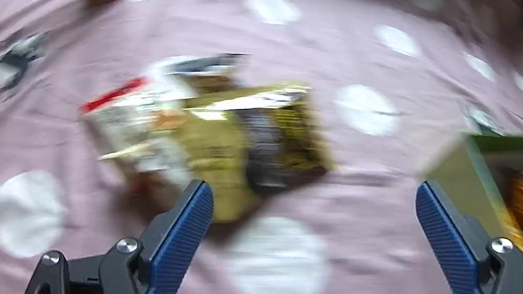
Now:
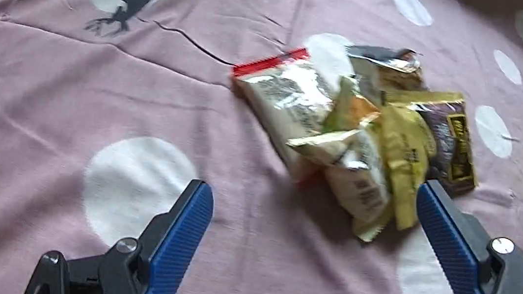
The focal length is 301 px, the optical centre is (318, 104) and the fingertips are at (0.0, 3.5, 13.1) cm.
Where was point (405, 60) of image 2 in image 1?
[224, 64]
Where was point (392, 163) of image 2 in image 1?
[192, 162]
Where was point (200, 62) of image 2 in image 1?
[64, 107]
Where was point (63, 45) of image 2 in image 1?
out of view
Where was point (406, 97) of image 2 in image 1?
[211, 99]
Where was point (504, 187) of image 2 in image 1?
[379, 166]
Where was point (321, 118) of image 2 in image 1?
[142, 133]
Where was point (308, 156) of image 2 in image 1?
[124, 167]
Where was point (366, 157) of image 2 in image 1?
[165, 160]
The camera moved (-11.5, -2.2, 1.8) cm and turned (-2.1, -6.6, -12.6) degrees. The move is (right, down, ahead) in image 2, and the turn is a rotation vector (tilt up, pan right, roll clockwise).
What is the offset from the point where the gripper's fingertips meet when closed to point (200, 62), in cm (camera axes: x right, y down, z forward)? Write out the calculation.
Same point in image 1: (64, 107)
Lens distortion: too large to triangulate
Estimated depth ≈ 20.5 cm
Right of the camera ≈ -8.5 cm
Down from the camera ≈ -3.0 cm
Offset = (right, down, depth) - fingertips = (-8.5, -3.0, 20.5) - (0.0, 3.5, 13.1) = (-8.5, -6.5, 7.4) cm
Would closing now pinch that exact spot? no
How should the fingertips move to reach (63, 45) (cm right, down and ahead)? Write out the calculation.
Same point in image 1: out of view, so can't triangulate
Estimated depth ≈ 15.7 cm
Right of the camera ≈ -18.5 cm
Down from the camera ≈ -4.3 cm
Offset = (right, down, depth) - fingertips = (-18.5, -4.3, 15.7) - (0.0, 3.5, 13.1) = (-18.5, -7.8, 2.6) cm
Would closing now pinch that exact spot? no
